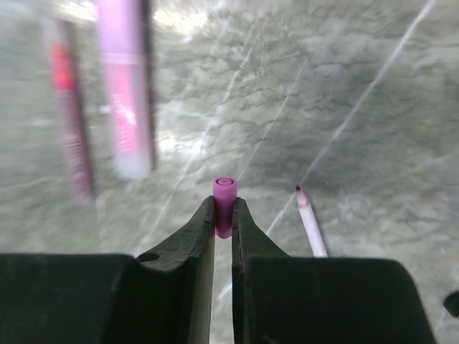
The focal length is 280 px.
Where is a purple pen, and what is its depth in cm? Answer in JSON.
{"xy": [120, 21], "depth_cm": 14.8}
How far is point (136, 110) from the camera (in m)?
0.169
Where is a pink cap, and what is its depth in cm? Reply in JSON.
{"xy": [225, 186], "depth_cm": 13.6}
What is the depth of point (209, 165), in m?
0.195
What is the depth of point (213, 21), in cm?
16.2
